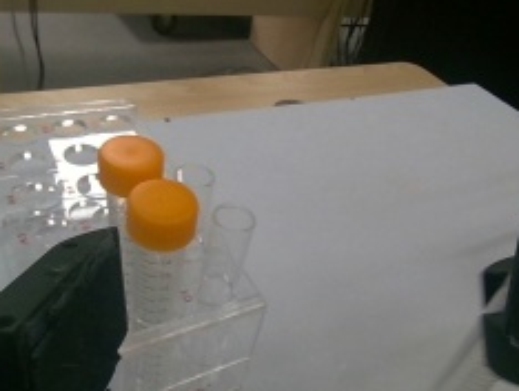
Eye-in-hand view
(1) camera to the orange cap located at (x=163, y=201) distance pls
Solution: About 14.0cm.
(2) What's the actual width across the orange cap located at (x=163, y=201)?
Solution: About 1.9cm.
